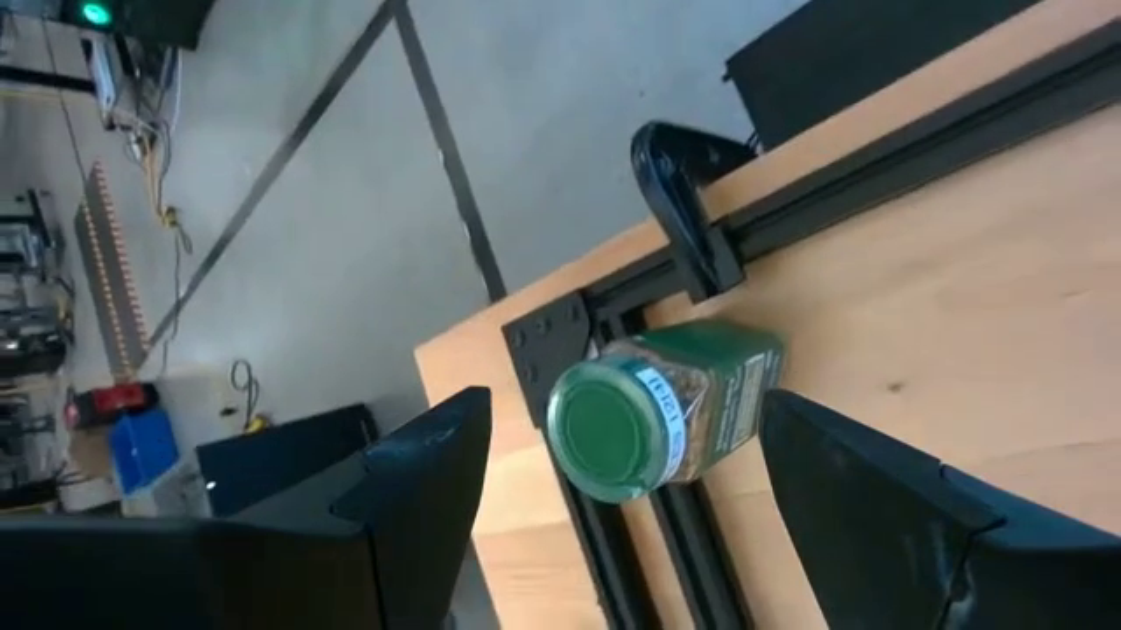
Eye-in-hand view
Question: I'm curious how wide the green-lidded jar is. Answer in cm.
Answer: 5.1 cm

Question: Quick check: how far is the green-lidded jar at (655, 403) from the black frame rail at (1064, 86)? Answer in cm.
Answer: 15.2 cm

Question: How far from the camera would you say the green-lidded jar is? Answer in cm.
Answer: 16.8 cm

